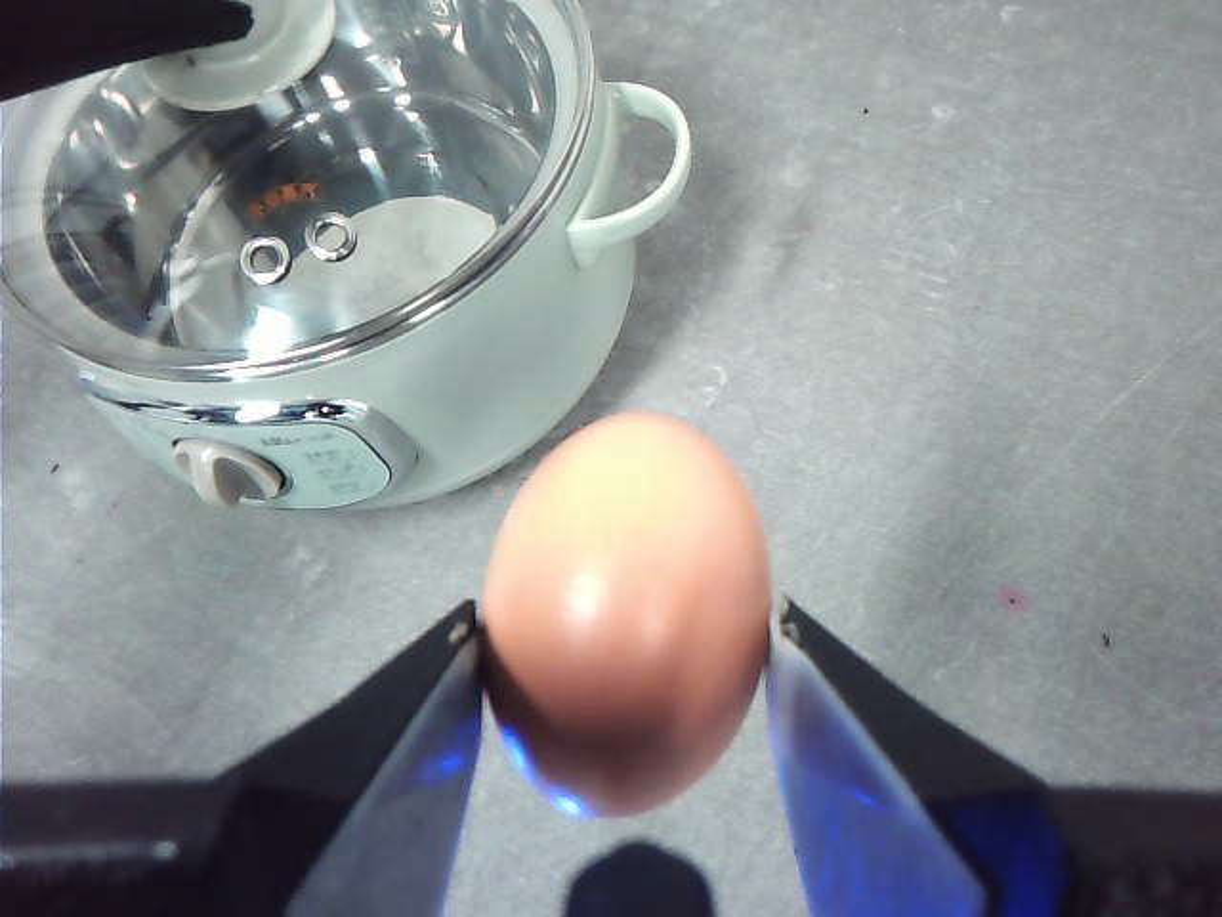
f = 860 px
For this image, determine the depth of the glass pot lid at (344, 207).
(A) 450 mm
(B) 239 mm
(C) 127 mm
A

